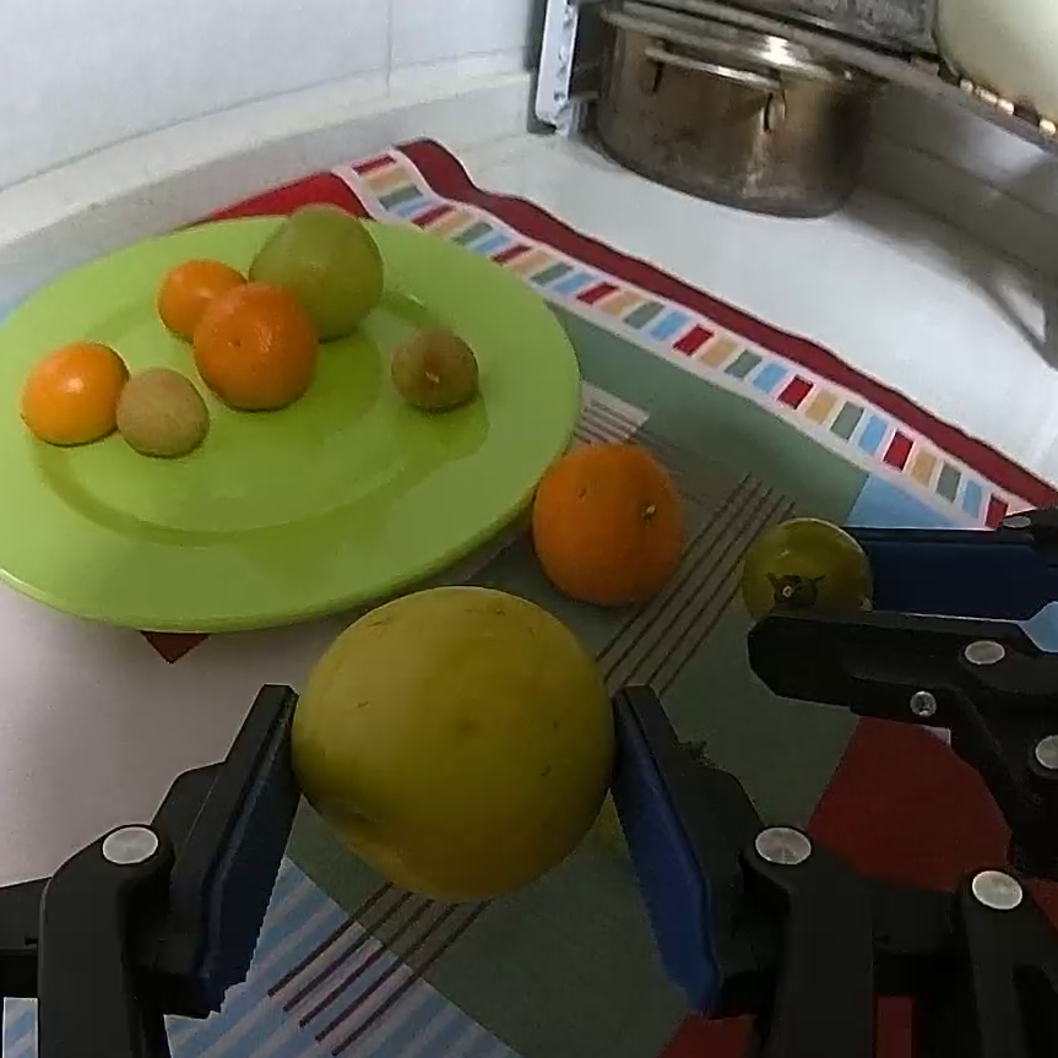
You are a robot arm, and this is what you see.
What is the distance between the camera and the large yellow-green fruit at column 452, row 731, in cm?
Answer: 9.4 centimetres.
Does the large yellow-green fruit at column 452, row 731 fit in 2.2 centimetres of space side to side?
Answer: Nope.
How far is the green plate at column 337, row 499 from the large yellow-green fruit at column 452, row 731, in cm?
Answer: 13.4 centimetres.
